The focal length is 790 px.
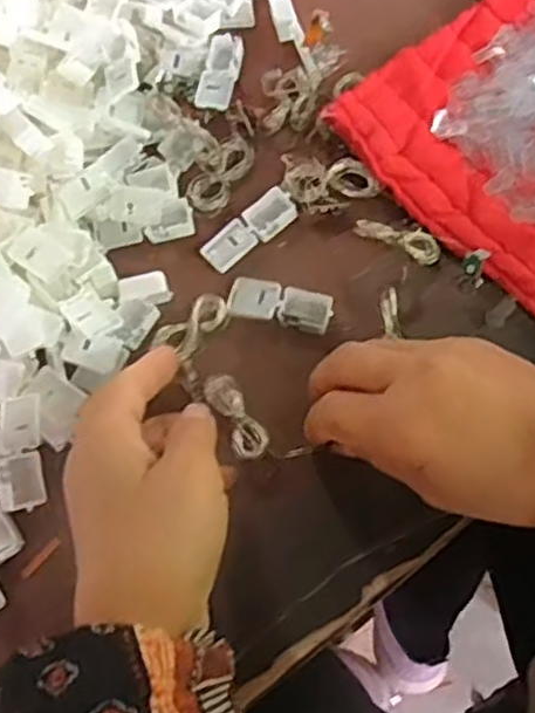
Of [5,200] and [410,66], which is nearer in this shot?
[5,200]

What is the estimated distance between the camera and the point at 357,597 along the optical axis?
0.366 metres

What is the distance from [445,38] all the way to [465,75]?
0.098 ft

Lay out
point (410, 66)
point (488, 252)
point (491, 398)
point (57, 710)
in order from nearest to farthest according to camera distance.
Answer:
point (57, 710)
point (491, 398)
point (488, 252)
point (410, 66)

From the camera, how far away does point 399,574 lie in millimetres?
366

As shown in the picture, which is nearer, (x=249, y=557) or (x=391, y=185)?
(x=249, y=557)

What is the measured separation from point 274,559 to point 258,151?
0.739 ft

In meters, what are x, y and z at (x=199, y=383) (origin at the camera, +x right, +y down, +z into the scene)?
(-0.034, 0.013, 0.401)

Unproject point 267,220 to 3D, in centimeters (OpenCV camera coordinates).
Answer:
(0.0, -7.4, 42.8)

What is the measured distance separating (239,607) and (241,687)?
0.110 feet

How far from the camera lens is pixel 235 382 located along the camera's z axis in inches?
15.78

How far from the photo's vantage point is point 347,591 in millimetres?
367

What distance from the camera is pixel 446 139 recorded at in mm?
434

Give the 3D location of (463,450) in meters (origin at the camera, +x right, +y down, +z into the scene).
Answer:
(0.076, 0.036, 0.303)

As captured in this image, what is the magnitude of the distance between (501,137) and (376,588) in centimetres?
25.0

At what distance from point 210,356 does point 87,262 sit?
0.079 m

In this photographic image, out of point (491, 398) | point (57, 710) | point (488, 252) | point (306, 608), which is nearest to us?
point (57, 710)

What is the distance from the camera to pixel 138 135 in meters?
0.432

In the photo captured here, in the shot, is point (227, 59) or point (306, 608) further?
point (227, 59)

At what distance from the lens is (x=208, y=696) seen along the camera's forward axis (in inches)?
10.80

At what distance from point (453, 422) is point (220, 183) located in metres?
0.211

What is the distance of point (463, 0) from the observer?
18.64 inches

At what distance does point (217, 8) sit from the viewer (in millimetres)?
468
